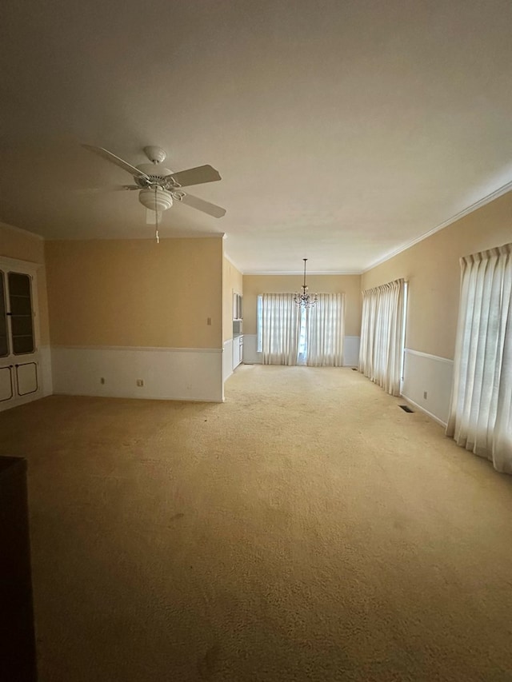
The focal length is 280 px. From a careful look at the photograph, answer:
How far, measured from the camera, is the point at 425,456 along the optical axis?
280 cm

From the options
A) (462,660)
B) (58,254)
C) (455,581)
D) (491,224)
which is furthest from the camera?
(58,254)

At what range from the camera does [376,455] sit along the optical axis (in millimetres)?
2824

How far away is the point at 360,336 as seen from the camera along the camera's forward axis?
24.2ft

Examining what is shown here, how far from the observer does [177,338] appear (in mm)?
4469

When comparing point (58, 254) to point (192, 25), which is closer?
point (192, 25)

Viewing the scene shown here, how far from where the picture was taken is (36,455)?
8.94ft

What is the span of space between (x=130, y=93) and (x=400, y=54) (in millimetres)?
1405

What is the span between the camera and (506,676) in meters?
1.09

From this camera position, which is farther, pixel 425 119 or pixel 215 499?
pixel 215 499

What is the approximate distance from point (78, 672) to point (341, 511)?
1.62 metres

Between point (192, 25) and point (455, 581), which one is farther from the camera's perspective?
point (455, 581)

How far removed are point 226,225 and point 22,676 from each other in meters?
3.94

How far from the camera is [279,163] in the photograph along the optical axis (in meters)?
2.22

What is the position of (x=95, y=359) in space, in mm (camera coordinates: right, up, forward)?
(-2700, -310, 4641)

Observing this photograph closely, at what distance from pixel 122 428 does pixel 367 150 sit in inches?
148

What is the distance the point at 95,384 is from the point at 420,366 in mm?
5266

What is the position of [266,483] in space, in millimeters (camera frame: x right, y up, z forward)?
(91, -1204, 2332)

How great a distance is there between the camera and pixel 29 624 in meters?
0.75

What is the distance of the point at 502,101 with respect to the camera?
1.58 m

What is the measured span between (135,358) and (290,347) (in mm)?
4226

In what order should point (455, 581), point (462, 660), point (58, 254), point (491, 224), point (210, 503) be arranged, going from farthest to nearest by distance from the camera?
point (58, 254)
point (491, 224)
point (210, 503)
point (455, 581)
point (462, 660)

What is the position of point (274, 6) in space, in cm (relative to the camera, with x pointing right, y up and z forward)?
(7, 134, 111)
